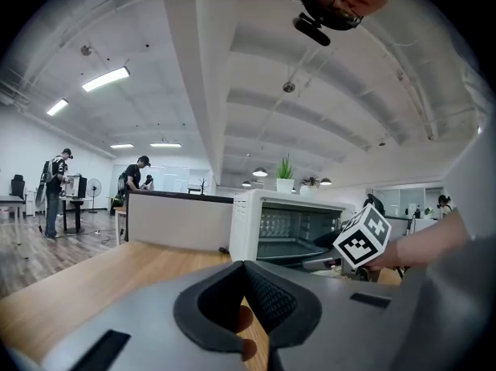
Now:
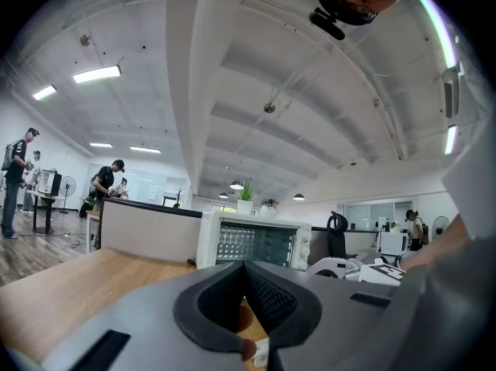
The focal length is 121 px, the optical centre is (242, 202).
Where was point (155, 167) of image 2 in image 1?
[177, 161]
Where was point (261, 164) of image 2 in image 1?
[283, 149]
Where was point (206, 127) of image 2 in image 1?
[224, 116]
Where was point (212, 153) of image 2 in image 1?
[232, 141]
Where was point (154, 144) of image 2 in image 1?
[174, 139]
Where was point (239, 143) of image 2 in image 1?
[259, 129]
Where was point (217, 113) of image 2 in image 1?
[233, 99]
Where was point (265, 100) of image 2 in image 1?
[282, 80]
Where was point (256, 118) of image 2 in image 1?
[274, 100]
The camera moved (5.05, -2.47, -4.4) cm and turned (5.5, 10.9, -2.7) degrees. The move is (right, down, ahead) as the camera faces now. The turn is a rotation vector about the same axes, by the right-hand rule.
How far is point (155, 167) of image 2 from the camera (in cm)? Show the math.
Same point in image 1: (177, 161)
Lens distortion: too large to triangulate
Depth by eye ≈ 428.5 cm
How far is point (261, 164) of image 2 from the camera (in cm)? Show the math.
Same point in image 1: (283, 149)
Lens distortion: small
Without the rotation = (283, 149) rotated by (-5.5, -10.9, 2.7) degrees = (260, 166)
Parallax in y = 166 - 164 = 2 px, too small to triangulate
Depth by eye ≈ 491.1 cm
